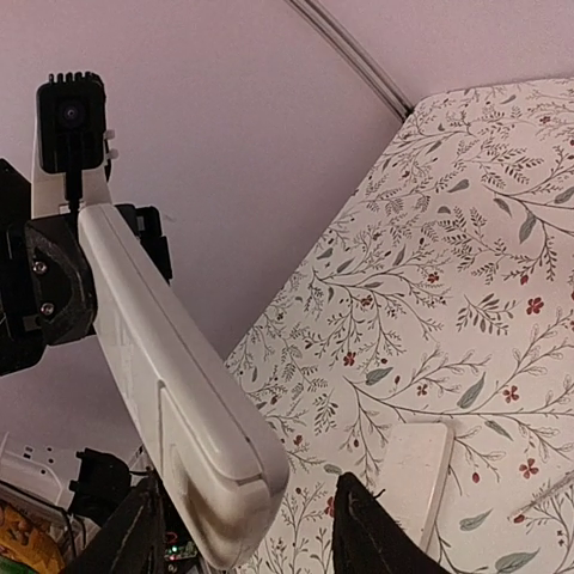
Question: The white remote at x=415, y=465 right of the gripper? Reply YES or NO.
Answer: YES

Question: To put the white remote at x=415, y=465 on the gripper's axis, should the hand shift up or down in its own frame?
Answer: down

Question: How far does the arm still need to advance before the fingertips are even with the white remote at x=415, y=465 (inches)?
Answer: 5.0 inches

